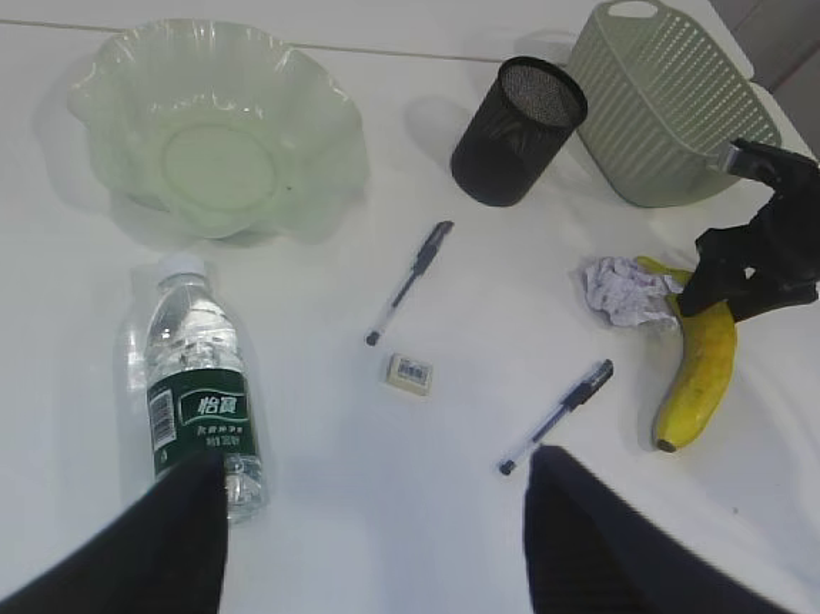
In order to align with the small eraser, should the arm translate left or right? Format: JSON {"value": "right"}
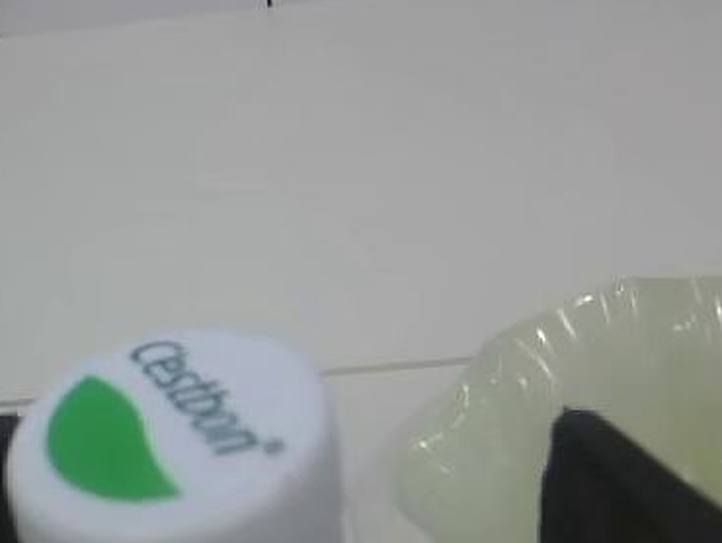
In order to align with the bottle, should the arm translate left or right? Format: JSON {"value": "left"}
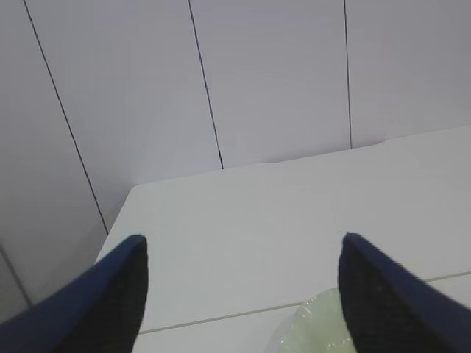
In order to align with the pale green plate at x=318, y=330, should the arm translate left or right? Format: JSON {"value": "right"}
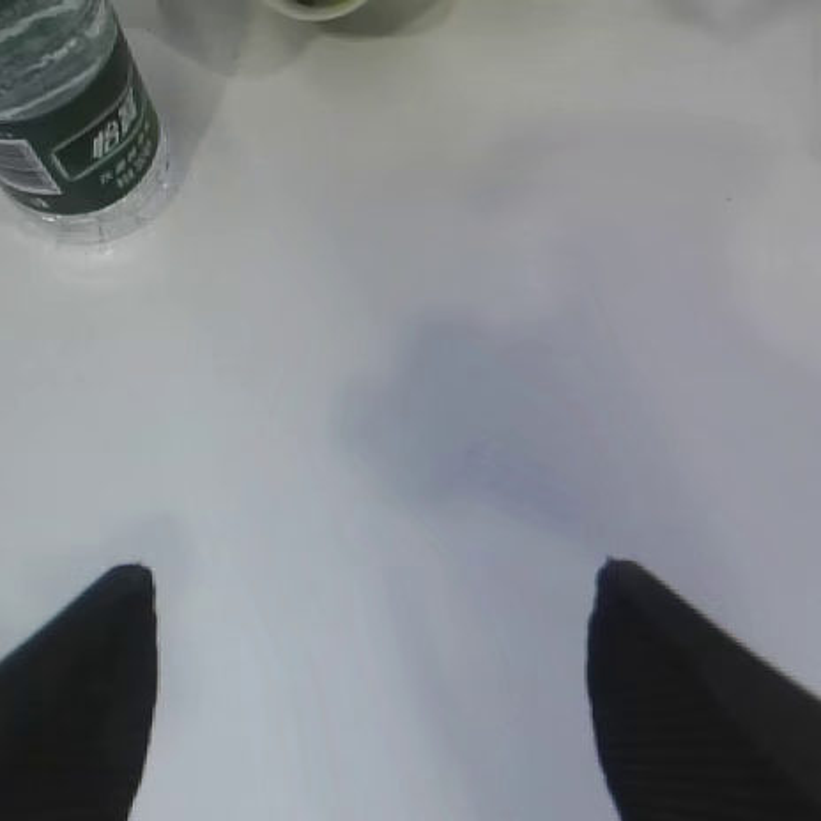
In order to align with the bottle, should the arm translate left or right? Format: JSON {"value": "left"}
